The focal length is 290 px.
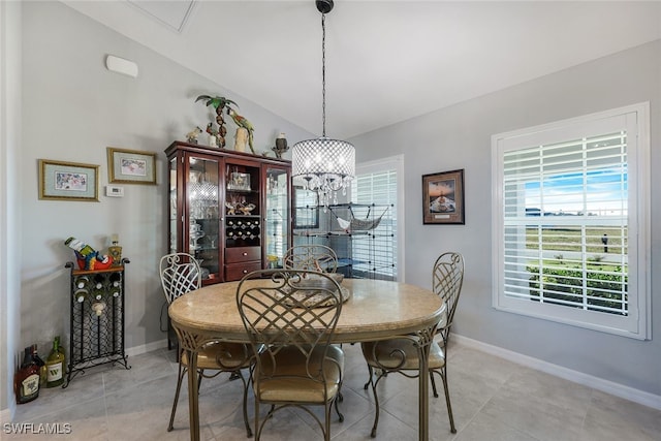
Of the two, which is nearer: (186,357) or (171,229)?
(186,357)

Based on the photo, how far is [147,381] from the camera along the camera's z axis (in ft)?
7.35

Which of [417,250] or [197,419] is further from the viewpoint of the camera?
[417,250]

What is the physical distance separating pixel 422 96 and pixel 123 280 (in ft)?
10.7

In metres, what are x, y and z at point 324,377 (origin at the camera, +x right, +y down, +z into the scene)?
(-0.03, 0.74, 1.36)

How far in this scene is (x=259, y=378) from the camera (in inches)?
53.3

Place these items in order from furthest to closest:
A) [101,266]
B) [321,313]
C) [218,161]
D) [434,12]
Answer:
1. [218,161]
2. [101,266]
3. [434,12]
4. [321,313]

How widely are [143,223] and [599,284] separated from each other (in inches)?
151

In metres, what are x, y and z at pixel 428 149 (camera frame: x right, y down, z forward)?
(1.05, -0.77, 3.09)

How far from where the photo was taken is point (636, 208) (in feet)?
6.34

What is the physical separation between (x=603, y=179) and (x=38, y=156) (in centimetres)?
429

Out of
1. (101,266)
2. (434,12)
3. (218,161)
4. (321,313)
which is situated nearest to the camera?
(321,313)

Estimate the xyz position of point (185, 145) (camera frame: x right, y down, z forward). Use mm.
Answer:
(-1302, -677, 2574)

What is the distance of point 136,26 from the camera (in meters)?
2.51

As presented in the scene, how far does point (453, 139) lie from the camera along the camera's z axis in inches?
114

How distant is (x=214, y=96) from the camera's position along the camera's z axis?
10.4ft

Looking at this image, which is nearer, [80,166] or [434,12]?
[434,12]

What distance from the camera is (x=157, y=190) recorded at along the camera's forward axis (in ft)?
9.33

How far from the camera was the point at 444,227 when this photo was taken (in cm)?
296

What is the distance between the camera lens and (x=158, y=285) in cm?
284

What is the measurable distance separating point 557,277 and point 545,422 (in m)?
1.06

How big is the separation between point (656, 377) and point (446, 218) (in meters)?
1.76

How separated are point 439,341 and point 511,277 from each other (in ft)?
3.03
